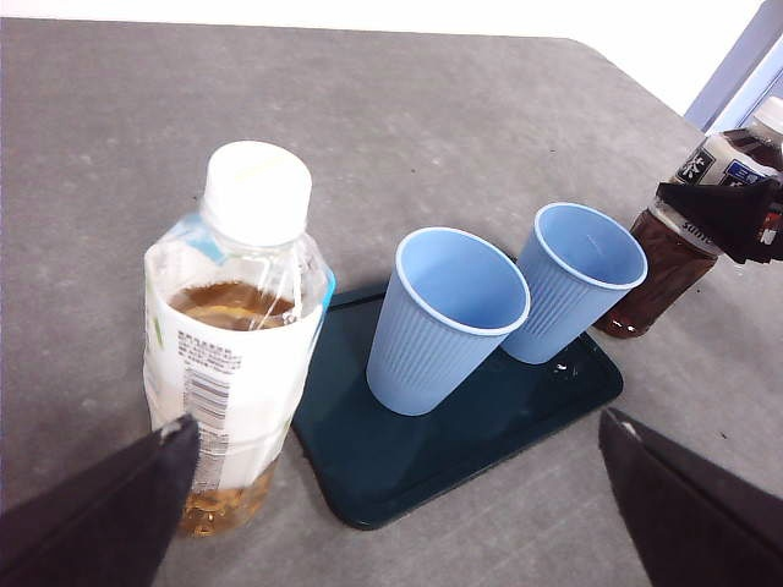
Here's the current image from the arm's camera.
How far are the fingers' ends from the blue cup near column 458, row 296? A rough figure will do. The blue cup near column 458, row 296 sits 25 cm from the gripper's fingertips.
Tell me how the hand must move, in its own frame, to be at the white cap near column 257, row 192. A rough figure will do. The TCP reaches the white cap near column 257, row 192 after a tool-frame translation of 4 cm to the left, 4 cm up and 5 cm forward.
Give me the in-plane correction for aiming the gripper at the dark bottle. A rough figure will do. Lining the jaws up with the dark bottle requires a translation of 22 cm to the right and 3 cm up.
How far is the dark bottle beyond where the jaws currently end, along the gripper axis? A rough figure will do. The forward distance from the fingertips along the gripper's axis to the dark bottle is 27 cm.
